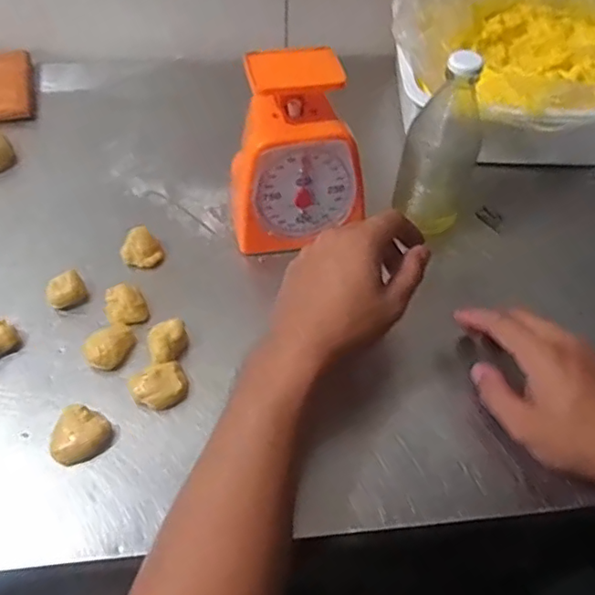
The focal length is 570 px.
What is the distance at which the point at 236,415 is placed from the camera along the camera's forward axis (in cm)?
35.7

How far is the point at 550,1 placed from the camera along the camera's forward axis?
669mm

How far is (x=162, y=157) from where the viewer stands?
0.617 metres

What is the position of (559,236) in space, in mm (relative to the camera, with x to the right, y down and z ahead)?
(260, -60, 561)

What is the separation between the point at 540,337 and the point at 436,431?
10.5cm

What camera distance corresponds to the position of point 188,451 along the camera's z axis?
0.421 metres

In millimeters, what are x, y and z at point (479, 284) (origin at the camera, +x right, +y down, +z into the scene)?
(170, -12, 529)

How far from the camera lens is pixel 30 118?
0.648 m

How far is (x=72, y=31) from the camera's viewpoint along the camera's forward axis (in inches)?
27.97

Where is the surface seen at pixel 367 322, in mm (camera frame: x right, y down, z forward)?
(47, 17, 385)

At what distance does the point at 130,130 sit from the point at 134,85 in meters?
0.084

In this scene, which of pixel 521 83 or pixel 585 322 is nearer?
pixel 585 322

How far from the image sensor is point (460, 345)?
0.502 meters

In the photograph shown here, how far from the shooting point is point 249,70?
0.468 metres

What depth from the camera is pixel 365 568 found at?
1.049 metres

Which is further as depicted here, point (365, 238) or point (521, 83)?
point (521, 83)

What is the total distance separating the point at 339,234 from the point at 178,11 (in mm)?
489

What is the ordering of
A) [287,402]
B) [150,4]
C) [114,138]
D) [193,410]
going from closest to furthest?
[287,402] → [193,410] → [114,138] → [150,4]

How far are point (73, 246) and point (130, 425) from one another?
208 mm

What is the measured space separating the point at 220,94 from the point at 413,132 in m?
0.262

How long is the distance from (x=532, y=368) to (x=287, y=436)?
0.585 feet

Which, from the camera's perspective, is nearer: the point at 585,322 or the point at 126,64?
the point at 585,322

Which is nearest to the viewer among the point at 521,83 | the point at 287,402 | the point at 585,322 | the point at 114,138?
the point at 287,402
